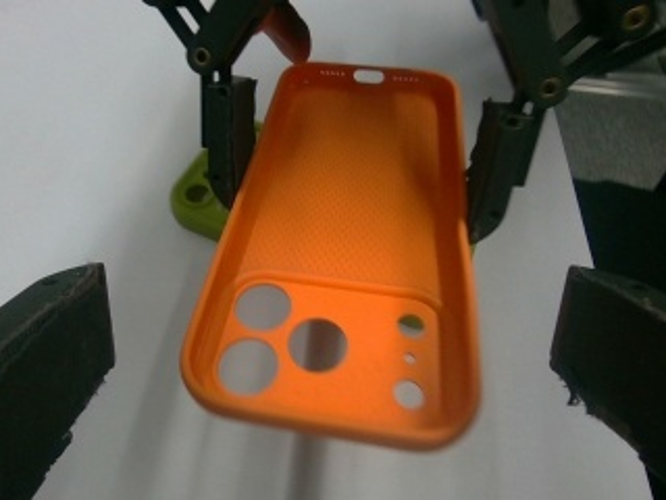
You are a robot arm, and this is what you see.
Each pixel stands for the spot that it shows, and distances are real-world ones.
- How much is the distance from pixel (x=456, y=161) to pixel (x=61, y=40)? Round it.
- about 30 cm
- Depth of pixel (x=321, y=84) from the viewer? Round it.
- about 20 cm
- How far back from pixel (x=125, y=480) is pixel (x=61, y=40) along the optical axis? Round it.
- about 13 cm
